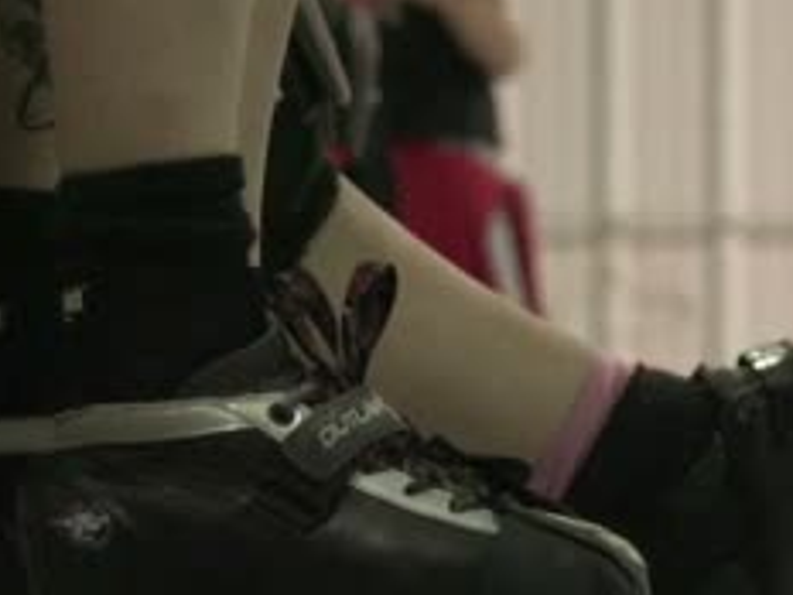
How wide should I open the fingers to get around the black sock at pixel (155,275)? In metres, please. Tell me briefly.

It's about 0.1 m across.

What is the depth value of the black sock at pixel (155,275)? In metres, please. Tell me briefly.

It's about 2.0 m away.

